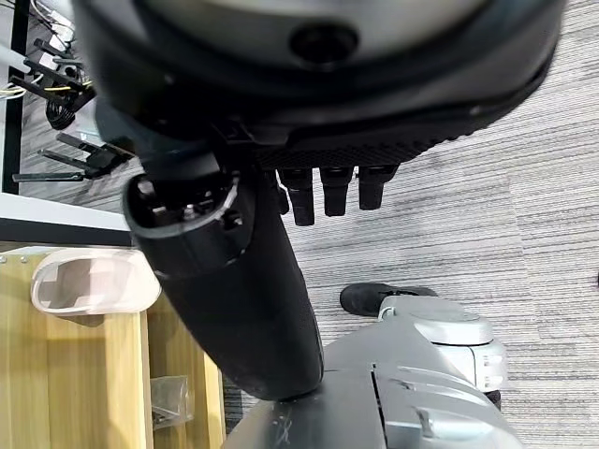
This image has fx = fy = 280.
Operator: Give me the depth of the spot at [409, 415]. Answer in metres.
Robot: Close to 0.094 metres.
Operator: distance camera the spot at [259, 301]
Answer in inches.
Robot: That's 2.6 inches.
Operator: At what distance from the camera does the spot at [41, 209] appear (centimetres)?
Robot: It's 35.4 centimetres away.
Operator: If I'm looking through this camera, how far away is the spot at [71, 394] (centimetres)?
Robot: Roughly 46.2 centimetres from the viewpoint.
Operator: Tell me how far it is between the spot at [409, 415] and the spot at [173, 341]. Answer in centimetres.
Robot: Just about 62.8 centimetres.
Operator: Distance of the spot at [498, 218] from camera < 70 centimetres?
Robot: Yes.
